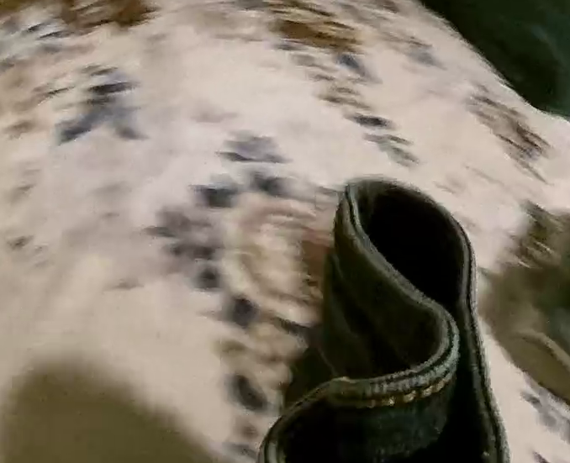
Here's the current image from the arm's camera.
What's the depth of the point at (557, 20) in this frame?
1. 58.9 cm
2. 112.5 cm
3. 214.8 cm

2. 112.5 cm

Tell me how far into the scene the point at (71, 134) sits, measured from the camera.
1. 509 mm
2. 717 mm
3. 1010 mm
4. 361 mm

4. 361 mm

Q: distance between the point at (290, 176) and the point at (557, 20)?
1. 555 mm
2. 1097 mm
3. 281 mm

2. 1097 mm

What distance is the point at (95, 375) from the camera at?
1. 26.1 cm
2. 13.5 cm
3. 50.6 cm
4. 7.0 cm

1. 26.1 cm

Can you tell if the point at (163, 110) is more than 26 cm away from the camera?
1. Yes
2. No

1. Yes

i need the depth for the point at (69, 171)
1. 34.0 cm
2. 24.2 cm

1. 34.0 cm

